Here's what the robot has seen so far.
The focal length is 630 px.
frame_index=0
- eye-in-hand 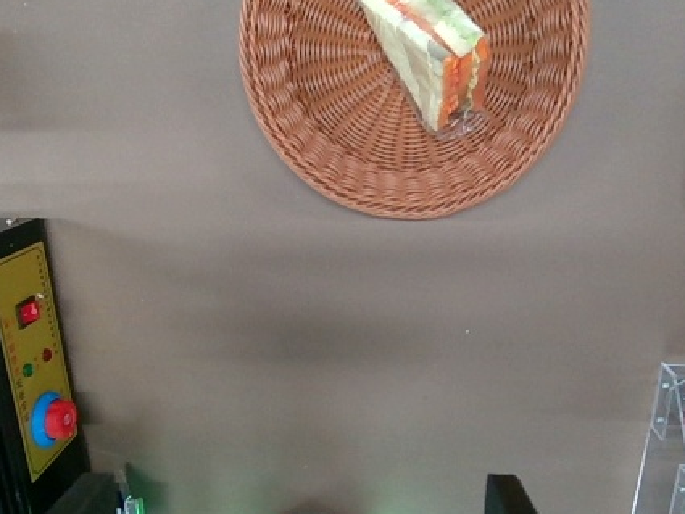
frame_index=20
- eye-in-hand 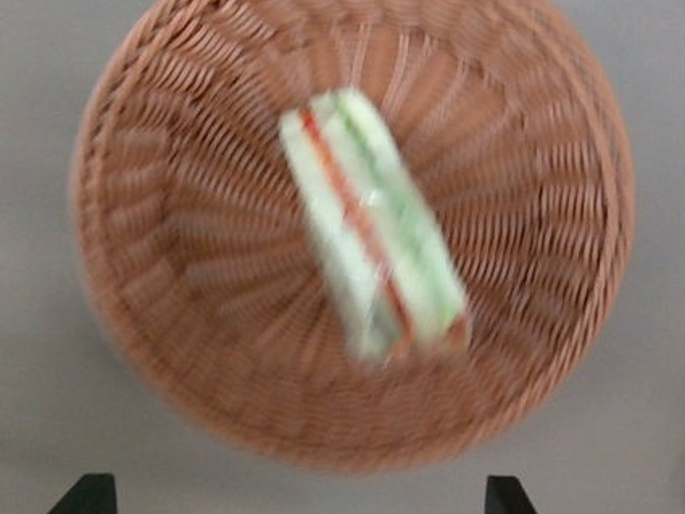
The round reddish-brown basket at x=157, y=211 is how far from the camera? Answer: ~14.5 inches
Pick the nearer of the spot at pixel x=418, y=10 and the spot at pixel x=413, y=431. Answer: the spot at pixel x=418, y=10
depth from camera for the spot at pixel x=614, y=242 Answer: ~12.9 inches
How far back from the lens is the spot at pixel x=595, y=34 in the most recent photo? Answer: ~13.4 inches
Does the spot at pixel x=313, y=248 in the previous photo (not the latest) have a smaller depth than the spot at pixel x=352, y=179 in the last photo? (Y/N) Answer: N
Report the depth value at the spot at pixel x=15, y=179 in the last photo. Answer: ~15.1 inches
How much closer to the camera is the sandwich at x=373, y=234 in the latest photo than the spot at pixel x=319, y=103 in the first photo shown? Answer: 12.3 inches
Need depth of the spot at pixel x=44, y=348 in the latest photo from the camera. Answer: ~16.5 inches
